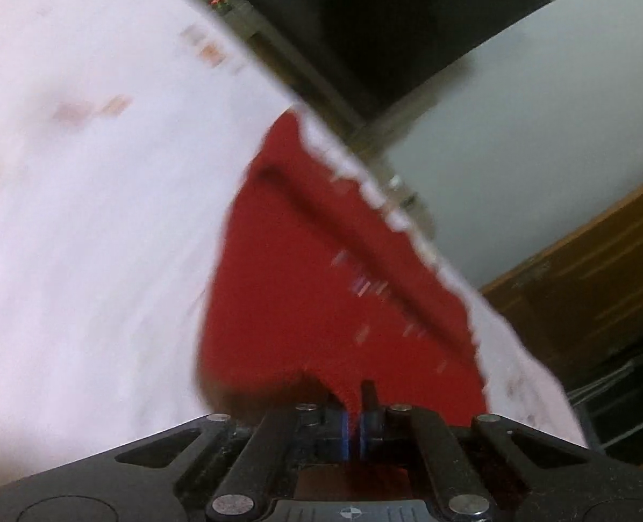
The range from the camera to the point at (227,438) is 0.09m.
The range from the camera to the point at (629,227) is 1.34m.
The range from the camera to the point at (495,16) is 0.86m.
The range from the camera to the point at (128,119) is 0.21m.
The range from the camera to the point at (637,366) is 2.56m.
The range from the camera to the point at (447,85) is 1.24m.
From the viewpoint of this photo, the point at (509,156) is 1.38m away.
